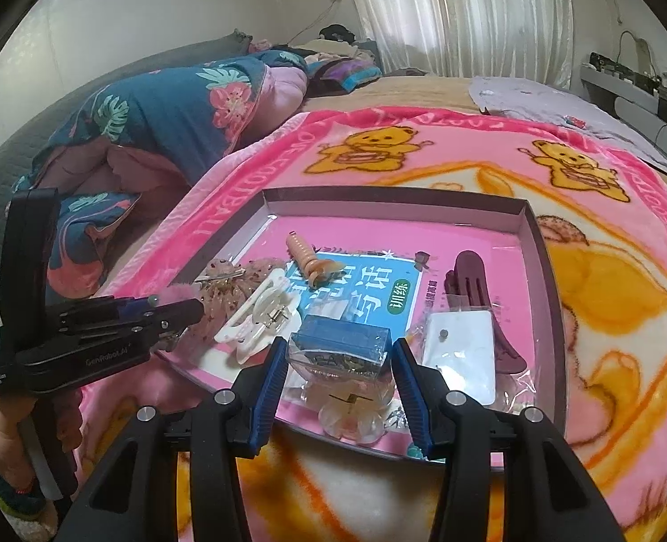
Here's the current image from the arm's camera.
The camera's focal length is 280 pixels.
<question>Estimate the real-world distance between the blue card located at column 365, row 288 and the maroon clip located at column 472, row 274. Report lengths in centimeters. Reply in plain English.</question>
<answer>A string stretched from the blue card located at column 365, row 288 to the maroon clip located at column 472, row 274 would measure 8.4 centimeters.</answer>
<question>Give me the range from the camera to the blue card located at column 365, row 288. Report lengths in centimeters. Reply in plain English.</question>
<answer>The blue card located at column 365, row 288 has a depth from the camera of 21.6 centimeters.</answer>
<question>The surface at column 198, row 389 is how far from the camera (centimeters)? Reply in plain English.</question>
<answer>The camera is separated from the surface at column 198, row 389 by 17.9 centimeters.</answer>
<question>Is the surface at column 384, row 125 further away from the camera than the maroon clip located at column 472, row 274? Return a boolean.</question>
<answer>true</answer>
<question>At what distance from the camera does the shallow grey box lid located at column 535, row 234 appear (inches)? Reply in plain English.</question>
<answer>The shallow grey box lid located at column 535, row 234 appears at a camera distance of 7.2 inches.</answer>
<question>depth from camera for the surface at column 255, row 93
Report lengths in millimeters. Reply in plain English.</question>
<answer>The surface at column 255, row 93 appears at a camera distance of 495 millimeters.</answer>
